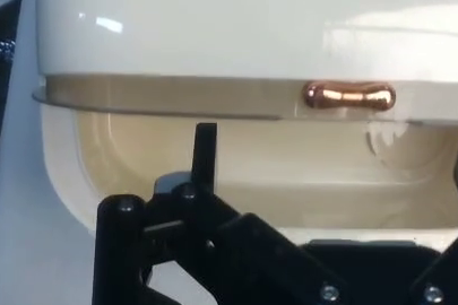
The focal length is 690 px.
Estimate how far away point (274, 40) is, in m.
0.318
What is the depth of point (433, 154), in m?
0.608
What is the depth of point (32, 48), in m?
0.581
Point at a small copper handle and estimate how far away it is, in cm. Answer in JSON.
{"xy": [348, 95], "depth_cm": 32.7}
